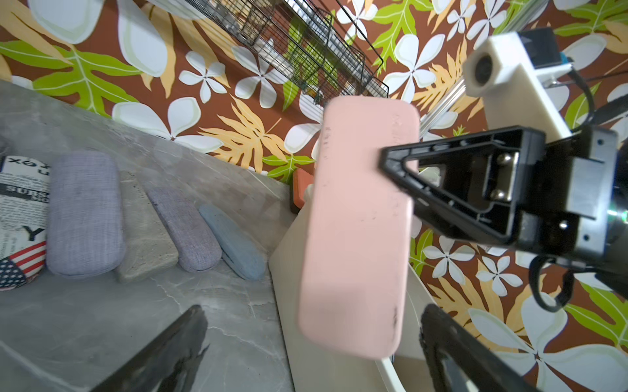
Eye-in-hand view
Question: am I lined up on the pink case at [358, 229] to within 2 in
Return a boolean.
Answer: True

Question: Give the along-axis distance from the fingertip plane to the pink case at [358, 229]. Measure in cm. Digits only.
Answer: 5.6

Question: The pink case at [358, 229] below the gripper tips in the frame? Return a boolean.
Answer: False

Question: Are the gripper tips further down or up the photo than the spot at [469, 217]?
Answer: Down

